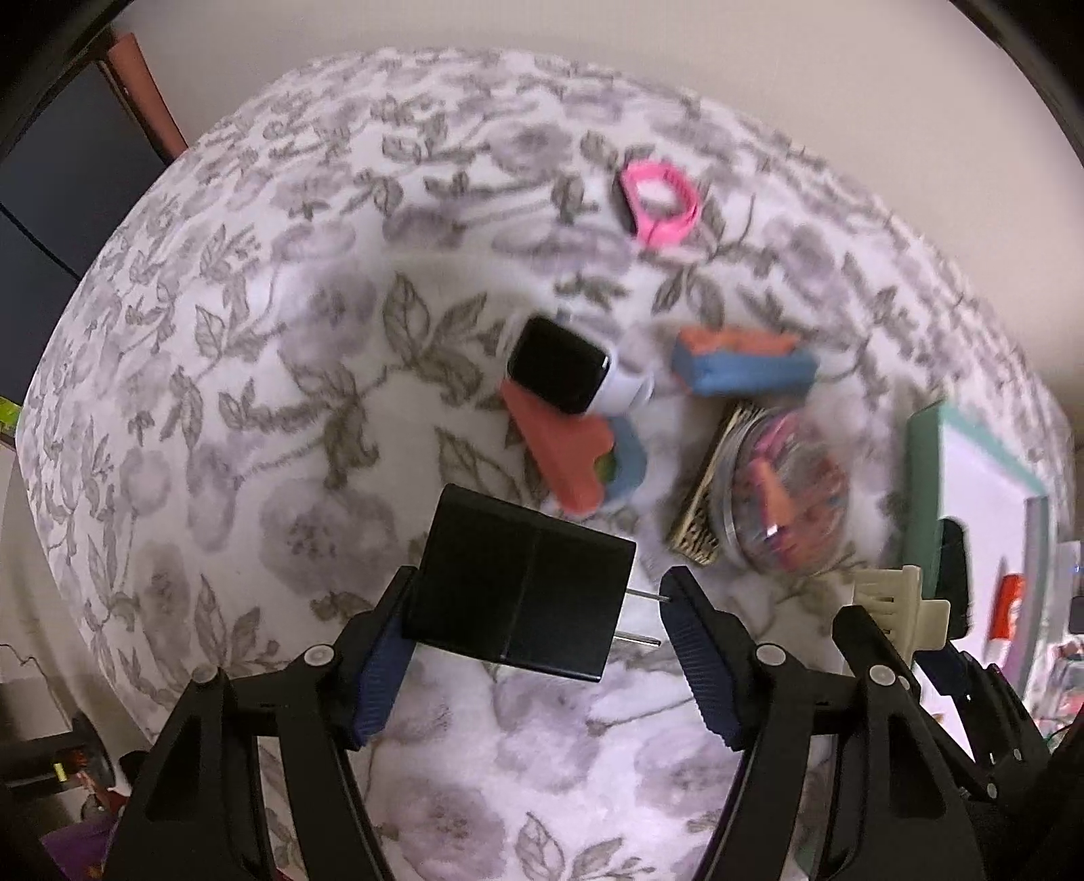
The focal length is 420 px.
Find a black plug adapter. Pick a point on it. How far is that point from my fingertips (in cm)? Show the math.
Where the fingertips would meet: at (539, 574), depth: about 13.1 cm
Black plug adapter: at (526, 597), depth: about 9.4 cm
Ahead = object depth - fingertip depth = 9.4 - 13.1 = -3.7 cm
Right of the fingertips: about -0.3 cm
Down from the fingertips: about -0.4 cm
Total distance = sqrt(ahead^2 + right^2 + down^2) = sqrt((-3.7)^2 + (-0.3)^2 + (-0.4)^2) = 3.7 cm
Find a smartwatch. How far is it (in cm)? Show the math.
Position in the image: (563, 366)
Edge pixels: (555, 408), (602, 334)
Size in the image = sqrt((602 - 555)^2 + (408 - 334)^2) = 88 px
Physical size: about 3.3 cm
Depth = focal length * physical size / size in the image = 420 * 3.3 / 88 = 15.8 cm
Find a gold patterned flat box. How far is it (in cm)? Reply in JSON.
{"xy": [705, 522], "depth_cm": 16.2}
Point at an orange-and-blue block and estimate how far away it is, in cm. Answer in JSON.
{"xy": [570, 455], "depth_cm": 16.1}
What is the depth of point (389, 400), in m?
0.186
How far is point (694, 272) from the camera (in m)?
0.204
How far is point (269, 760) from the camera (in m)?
0.143
